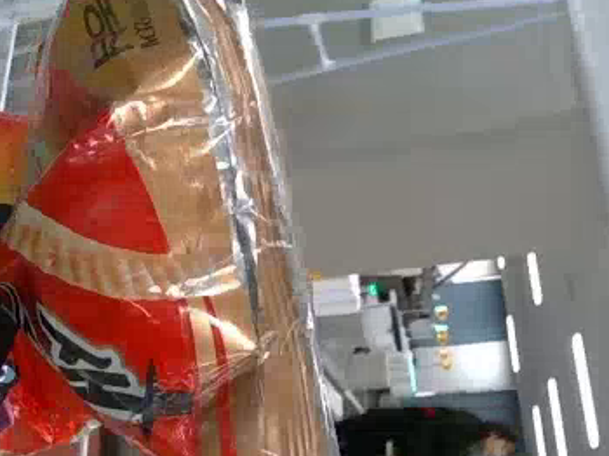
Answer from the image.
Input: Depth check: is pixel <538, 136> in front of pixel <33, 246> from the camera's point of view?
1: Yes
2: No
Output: 2
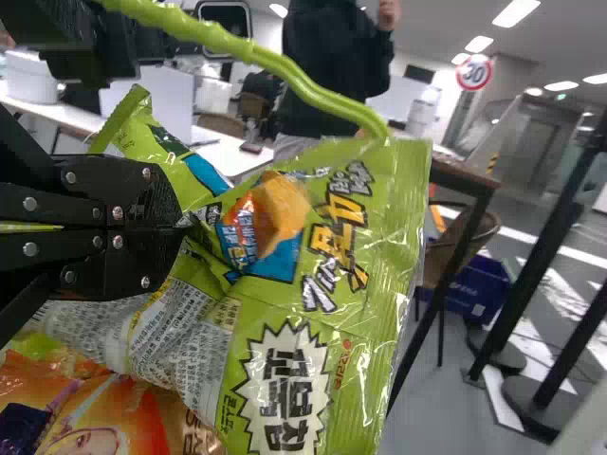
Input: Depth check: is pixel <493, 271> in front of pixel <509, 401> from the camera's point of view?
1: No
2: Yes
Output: 1
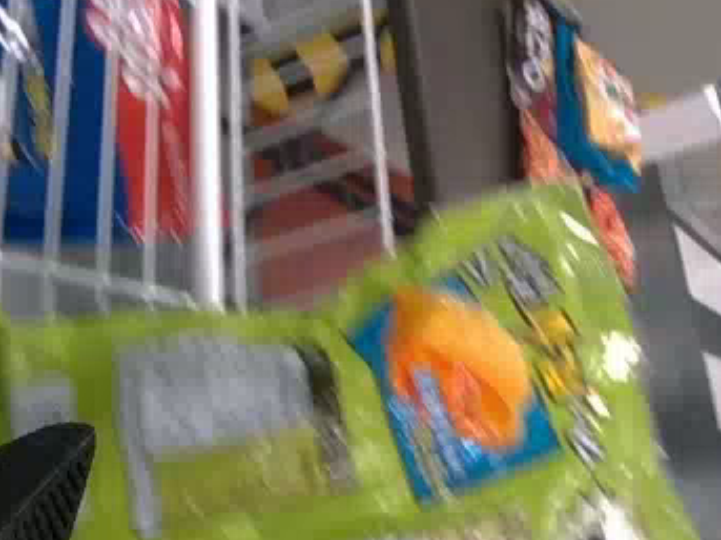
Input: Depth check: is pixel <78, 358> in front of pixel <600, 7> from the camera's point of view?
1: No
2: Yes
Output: 2
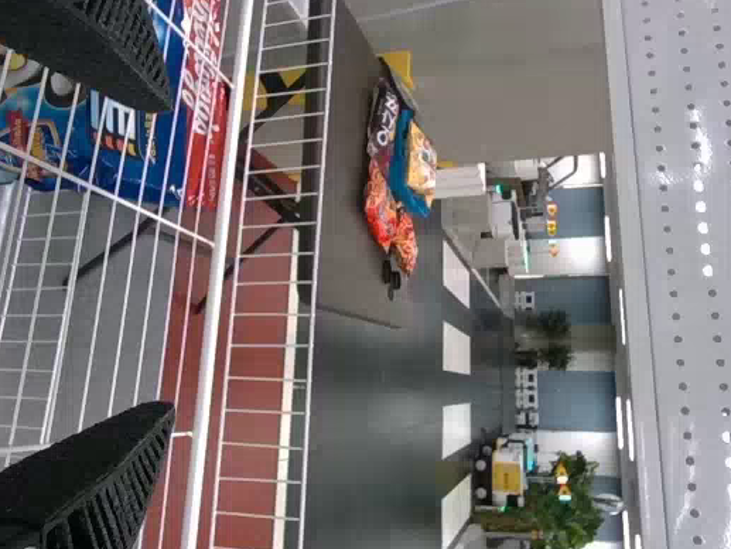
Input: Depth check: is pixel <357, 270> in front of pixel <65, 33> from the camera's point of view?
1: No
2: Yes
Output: 1
